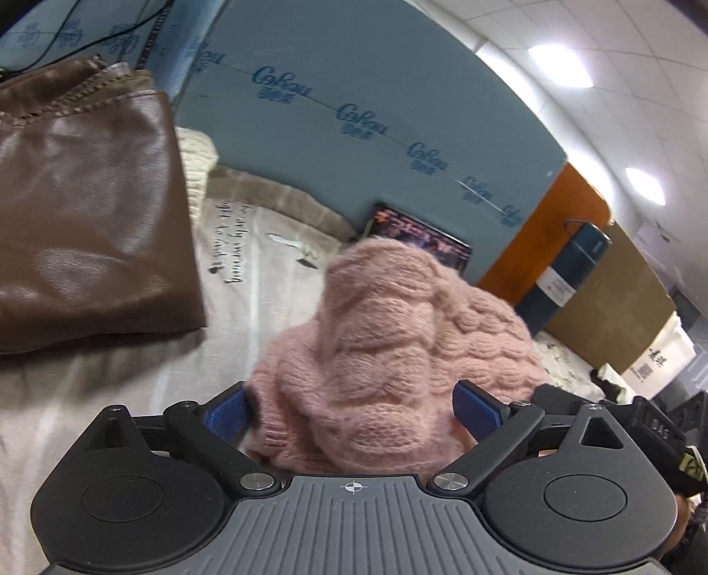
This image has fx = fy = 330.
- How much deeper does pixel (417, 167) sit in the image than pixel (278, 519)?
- approx. 27.7 cm
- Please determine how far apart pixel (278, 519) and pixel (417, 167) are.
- approx. 34.2 cm
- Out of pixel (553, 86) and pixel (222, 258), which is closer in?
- pixel (222, 258)
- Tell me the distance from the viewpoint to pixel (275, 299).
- approx. 21.4 cm
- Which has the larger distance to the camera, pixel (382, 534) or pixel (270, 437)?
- pixel (270, 437)
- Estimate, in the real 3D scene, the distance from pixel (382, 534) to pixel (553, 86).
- approx. 456.5 cm
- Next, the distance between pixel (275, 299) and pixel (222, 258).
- approx. 5.1 cm
